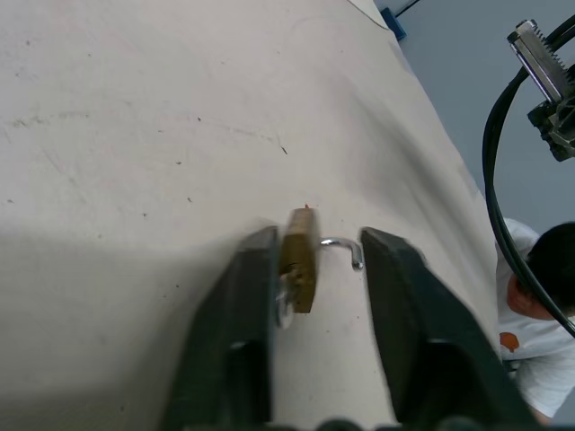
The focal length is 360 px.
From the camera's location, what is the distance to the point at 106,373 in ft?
0.21

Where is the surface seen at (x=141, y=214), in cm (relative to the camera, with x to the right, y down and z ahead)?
(-3.5, 0.0, 8.5)

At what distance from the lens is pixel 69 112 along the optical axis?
82 mm

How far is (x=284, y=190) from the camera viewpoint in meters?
0.14

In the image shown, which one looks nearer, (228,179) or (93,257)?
(93,257)

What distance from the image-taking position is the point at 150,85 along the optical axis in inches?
4.19

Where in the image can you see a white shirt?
(537, 338)

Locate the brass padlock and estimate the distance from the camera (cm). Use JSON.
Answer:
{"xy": [300, 269], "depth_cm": 9.1}

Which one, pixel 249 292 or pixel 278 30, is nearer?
pixel 249 292

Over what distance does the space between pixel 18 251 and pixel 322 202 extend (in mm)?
112

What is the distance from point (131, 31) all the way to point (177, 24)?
0.03m

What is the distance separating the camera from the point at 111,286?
7.3cm

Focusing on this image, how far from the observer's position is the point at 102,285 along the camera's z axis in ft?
0.23

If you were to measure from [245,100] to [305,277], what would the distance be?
0.09 m

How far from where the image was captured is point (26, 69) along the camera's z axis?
3.12 inches

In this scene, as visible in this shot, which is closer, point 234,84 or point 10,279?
point 10,279

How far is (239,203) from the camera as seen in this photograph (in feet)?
0.37

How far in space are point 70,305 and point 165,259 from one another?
0.02 metres

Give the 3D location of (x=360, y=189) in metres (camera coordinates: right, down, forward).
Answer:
(0.040, -0.014, 0.195)
